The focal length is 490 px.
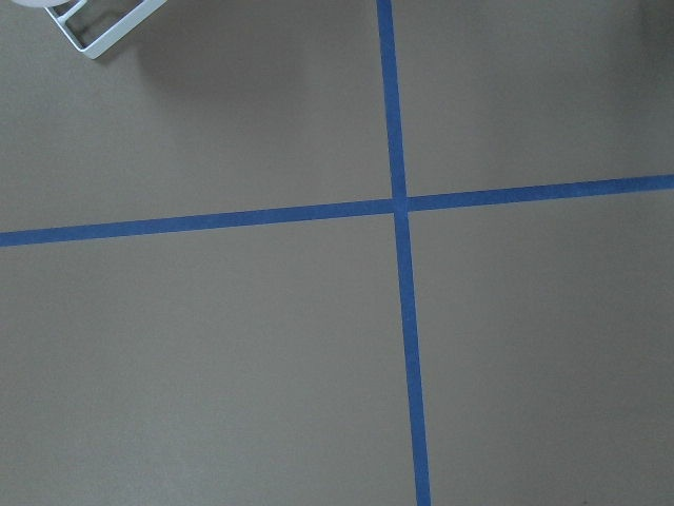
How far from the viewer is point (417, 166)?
13.15 inches

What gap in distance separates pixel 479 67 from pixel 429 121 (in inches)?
1.92

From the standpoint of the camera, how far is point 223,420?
0.348 metres

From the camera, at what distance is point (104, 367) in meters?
0.350

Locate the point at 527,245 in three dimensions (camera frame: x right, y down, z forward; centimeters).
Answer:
(12.9, -0.7, 33.3)

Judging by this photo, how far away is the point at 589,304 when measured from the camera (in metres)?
0.333

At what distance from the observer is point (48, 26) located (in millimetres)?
340

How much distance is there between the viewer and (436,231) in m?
0.336

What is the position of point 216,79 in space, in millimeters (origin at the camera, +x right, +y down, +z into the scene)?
(-83, -121, 337)

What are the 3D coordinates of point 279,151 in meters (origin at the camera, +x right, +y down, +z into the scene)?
(-0.040, -0.072, 0.337)

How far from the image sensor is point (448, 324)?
0.338 m

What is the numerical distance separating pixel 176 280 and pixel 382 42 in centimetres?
21.7

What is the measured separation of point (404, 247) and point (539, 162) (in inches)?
4.20

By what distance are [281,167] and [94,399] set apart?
0.700ft

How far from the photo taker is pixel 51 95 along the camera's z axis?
342mm

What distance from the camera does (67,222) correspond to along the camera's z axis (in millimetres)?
346

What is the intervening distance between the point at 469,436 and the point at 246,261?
0.646ft

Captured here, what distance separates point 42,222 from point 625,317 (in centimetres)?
41.0
